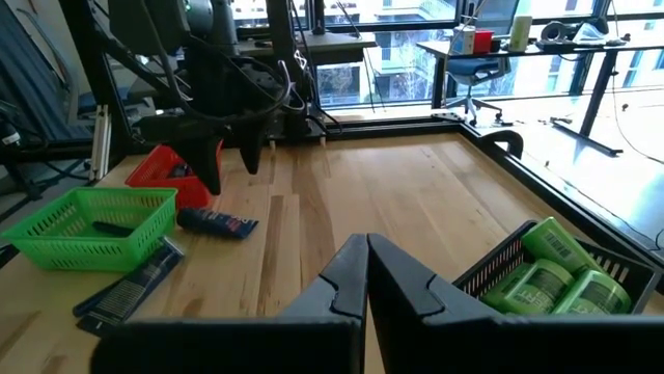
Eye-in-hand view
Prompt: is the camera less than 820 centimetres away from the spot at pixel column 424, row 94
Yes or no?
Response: Yes.

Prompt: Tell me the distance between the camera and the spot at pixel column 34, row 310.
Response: 34 centimetres.

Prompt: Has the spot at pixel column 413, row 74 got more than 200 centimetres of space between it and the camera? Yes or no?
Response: Yes.

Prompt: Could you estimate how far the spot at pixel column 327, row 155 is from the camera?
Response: 67 centimetres.

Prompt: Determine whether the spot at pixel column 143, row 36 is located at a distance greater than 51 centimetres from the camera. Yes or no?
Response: No.

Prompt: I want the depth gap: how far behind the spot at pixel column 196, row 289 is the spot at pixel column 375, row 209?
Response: 13 centimetres.

